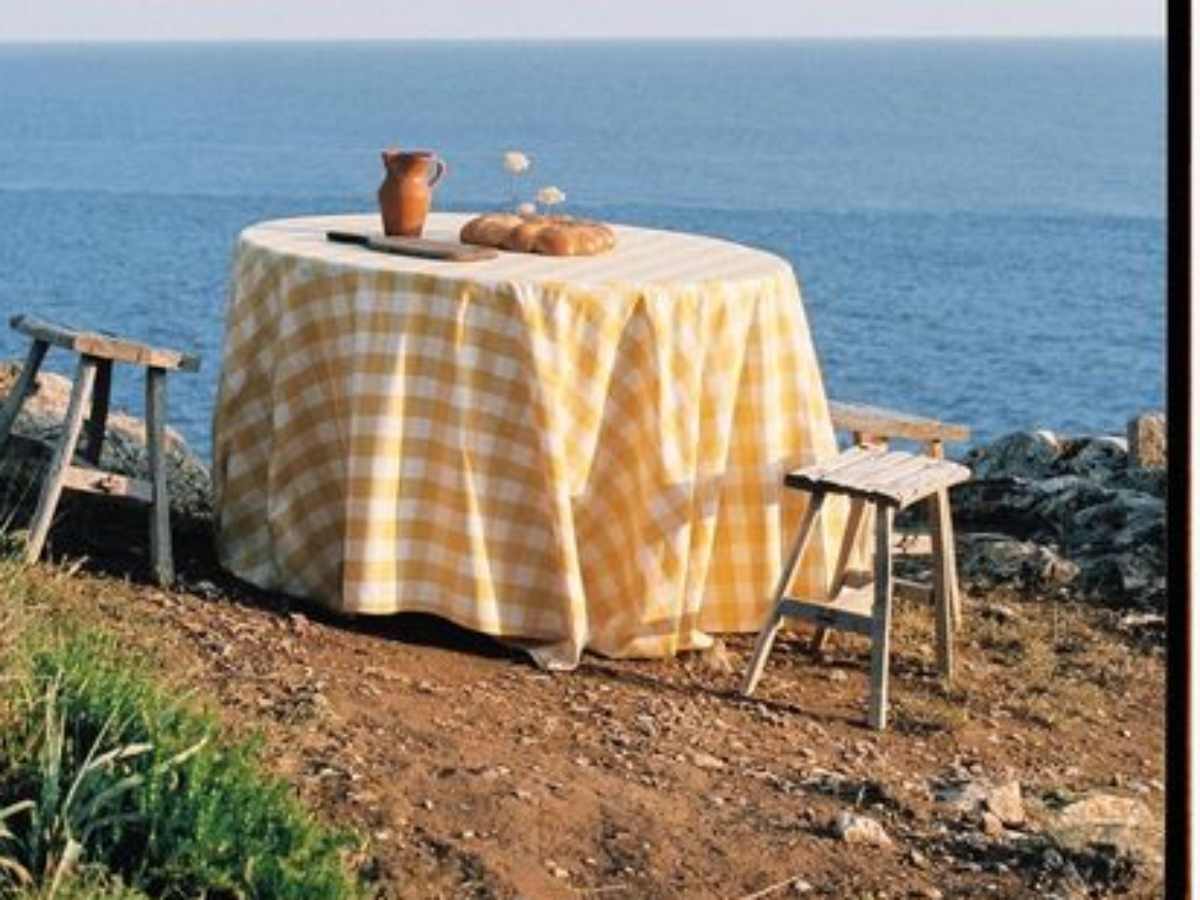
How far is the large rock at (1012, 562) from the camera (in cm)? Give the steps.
Opposite edges: (959, 553), (1080, 574)
Actual span ≈ 28.3 cm
Span in pixels = √((1080 - 959)² + (574 - 553)²) = 123 px
Focal length ≈ 2220 px
Depth = focal length · actual span / span in pixels = 2220 · 28.3 / 123 = 510.8 cm
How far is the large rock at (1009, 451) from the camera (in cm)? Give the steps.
Opposite edges: (968, 456), (1063, 452)
Actual span ≈ 26.5 cm
Span in pixels = √((1063 - 968)² + (456 - 452)²) = 95 px
Depth = focal length · actual span / span in pixels = 2220 · 26.5 / 95 = 619.3 cm
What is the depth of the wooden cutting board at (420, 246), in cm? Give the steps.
Opposite edges: (325, 238), (494, 256)
Actual span ≈ 33.5 cm
Span in pixels = √((494 - 325)² + (256 - 238)²) = 170 px
Depth = focal length · actual span / span in pixels = 2220 · 33.5 / 170 = 437.5 cm
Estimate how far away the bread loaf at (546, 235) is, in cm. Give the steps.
Opposite edges: (461, 228), (615, 242)
Actual span ≈ 31.1 cm
Span in pixels = √((615 - 461)² + (242 - 228)²) = 155 px
Depth = focal length · actual span / span in pixels = 2220 · 31.1 / 155 = 445.4 cm
